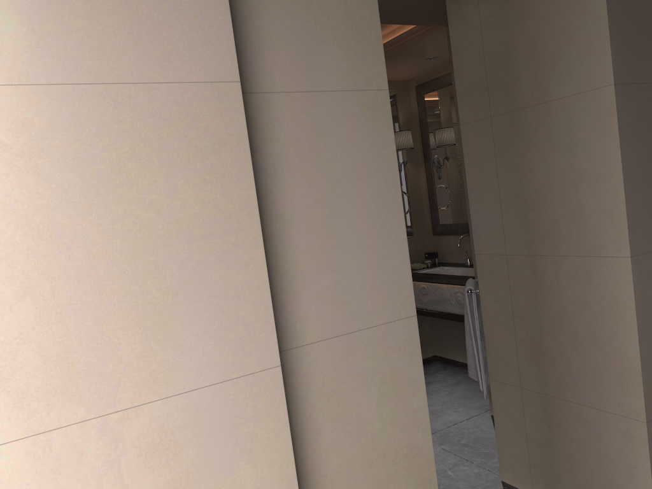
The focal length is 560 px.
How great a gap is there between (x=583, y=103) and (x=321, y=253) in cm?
134

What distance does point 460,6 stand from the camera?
8.59 feet

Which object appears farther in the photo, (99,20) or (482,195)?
(482,195)

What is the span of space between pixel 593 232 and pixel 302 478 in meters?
1.49

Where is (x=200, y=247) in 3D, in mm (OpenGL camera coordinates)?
(-262, -6, -1183)

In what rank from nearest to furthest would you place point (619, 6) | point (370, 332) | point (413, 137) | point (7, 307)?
1. point (7, 307)
2. point (370, 332)
3. point (619, 6)
4. point (413, 137)

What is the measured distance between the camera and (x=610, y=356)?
222 centimetres

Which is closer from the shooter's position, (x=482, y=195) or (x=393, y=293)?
(x=393, y=293)

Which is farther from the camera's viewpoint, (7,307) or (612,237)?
(612,237)

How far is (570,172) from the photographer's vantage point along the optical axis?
225cm

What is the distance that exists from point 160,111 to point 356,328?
74 cm

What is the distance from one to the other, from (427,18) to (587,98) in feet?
4.71

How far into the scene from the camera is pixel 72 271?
1.06m

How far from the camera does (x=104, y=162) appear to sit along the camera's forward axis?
1.09 m

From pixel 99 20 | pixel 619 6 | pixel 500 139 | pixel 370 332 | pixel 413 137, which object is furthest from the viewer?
pixel 413 137

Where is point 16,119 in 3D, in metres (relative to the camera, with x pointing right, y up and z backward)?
(-0.56, 0.23, -1.02)

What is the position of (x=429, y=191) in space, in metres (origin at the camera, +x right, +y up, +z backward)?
(0.91, 0.46, -4.96)

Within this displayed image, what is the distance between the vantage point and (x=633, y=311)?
83.0 inches

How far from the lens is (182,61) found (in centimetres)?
116

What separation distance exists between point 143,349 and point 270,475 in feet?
1.35

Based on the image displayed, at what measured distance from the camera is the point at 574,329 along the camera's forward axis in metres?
2.34

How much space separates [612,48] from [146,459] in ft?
6.59

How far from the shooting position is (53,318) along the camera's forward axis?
1.05 meters
